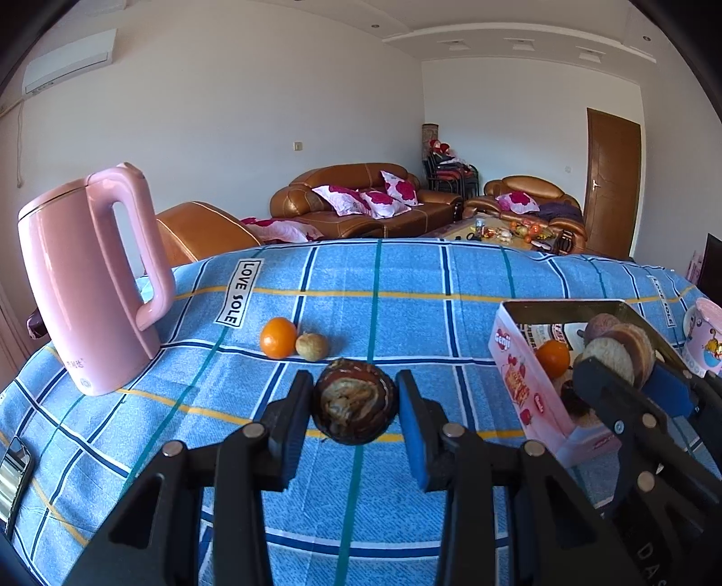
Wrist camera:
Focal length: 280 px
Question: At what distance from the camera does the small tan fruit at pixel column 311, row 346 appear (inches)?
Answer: 9.5

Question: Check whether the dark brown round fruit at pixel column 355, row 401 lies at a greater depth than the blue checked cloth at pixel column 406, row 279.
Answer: No

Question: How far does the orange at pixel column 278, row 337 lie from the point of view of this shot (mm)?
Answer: 244

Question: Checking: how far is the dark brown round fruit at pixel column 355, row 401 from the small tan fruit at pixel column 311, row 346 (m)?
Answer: 0.147

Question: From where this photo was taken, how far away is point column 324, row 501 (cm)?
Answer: 13.5

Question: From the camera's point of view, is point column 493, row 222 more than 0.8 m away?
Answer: Yes

